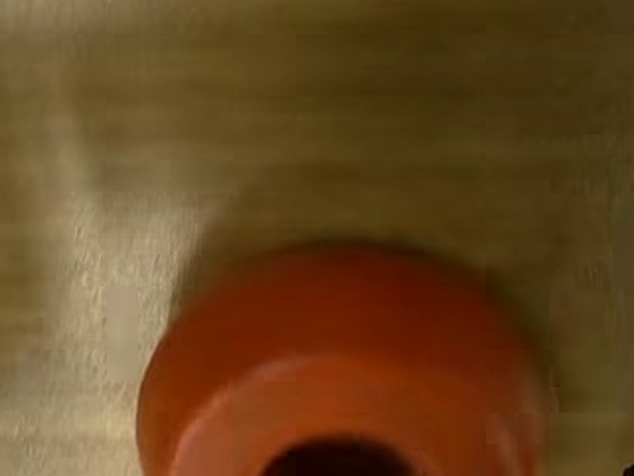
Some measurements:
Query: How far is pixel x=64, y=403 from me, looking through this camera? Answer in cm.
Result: 9.7 cm.
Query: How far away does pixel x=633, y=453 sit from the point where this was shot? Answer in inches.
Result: 4.1 in.
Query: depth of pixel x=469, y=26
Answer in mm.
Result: 74 mm.
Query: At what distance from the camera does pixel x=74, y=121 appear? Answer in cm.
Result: 7.8 cm.
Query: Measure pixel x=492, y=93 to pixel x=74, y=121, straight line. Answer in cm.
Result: 4.2 cm.
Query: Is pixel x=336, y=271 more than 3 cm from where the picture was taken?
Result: Yes.
